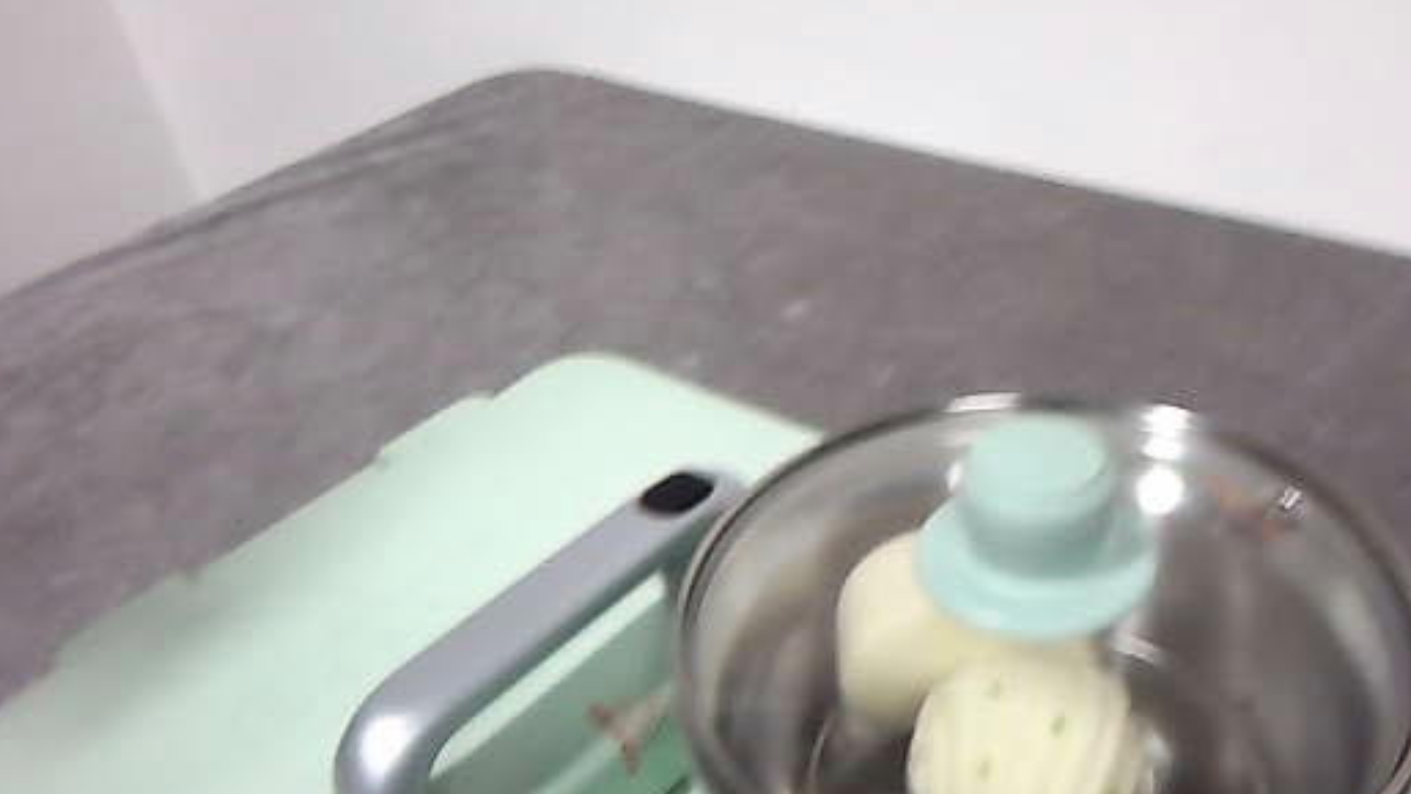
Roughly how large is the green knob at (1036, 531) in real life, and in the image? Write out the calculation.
True span ≈ 4.3 cm
Opposite edges: (927, 585), (1125, 489)
Span in the image = √((1125 − 927)² + (585 − 489)²) = 220 px
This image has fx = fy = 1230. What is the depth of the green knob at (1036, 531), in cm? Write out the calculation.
Distance = focal length × true span ÷ span in the image = 1230 × 4.3 ÷ 220 = 24.0 cm
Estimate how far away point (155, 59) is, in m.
1.335
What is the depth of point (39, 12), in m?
1.074
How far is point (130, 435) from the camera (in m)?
0.624
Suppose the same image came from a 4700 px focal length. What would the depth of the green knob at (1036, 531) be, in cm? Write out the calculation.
Distance = focal length × true span ÷ span in the image = 4700 × 4.3 ÷ 220 = 91.9 cm
